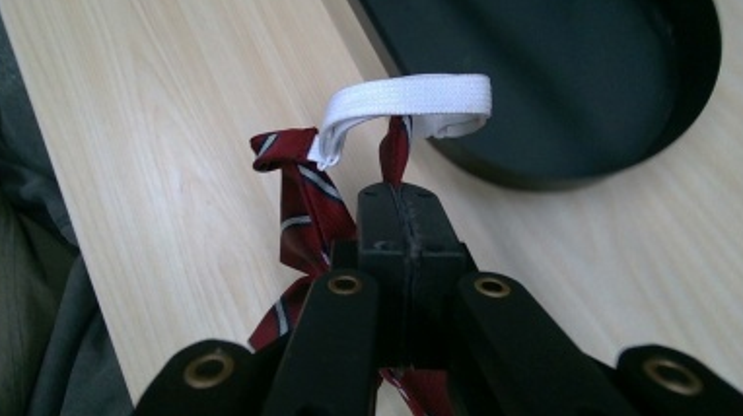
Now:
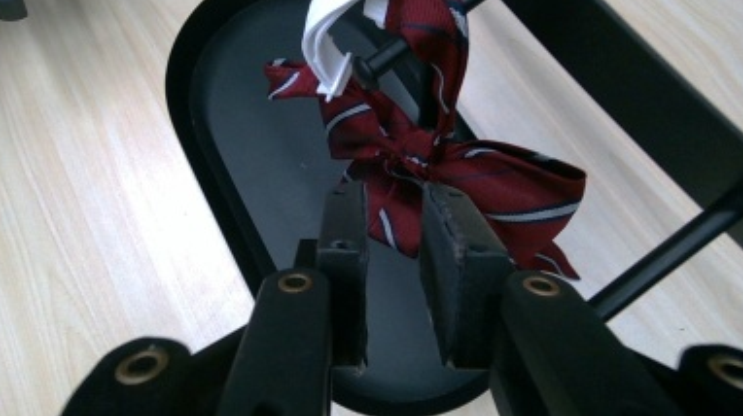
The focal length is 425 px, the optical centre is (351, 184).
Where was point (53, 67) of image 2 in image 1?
out of view
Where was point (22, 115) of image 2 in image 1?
out of view
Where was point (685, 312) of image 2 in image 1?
out of view
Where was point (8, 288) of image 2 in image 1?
[88, 71]
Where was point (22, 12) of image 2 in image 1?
out of view
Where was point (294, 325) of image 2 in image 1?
on the gripper
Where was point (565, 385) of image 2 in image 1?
on the gripper
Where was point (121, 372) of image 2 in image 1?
on the gripper
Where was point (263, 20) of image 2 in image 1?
out of view
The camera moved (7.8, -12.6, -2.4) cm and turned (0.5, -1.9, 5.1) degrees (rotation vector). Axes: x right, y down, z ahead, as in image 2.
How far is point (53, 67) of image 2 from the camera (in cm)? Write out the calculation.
Match in image 1: out of view, so can't triangulate
Depth by eye ≈ 33.2 cm
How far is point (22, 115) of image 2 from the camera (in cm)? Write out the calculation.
Match in image 1: out of view, so can't triangulate
Depth by eye ≈ 32.5 cm
